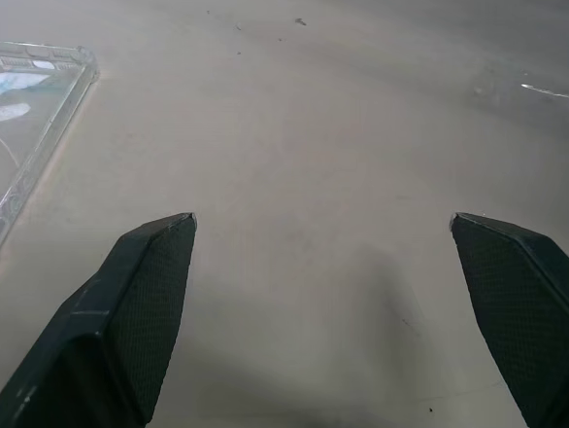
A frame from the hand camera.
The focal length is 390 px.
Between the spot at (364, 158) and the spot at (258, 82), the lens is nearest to the spot at (364, 158).
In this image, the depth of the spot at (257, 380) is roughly 105 mm.
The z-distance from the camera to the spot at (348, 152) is 163 mm.
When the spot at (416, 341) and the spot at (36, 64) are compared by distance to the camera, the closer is the spot at (416, 341).
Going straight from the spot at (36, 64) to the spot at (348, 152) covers 160 mm.
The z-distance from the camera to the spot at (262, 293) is 122 mm.
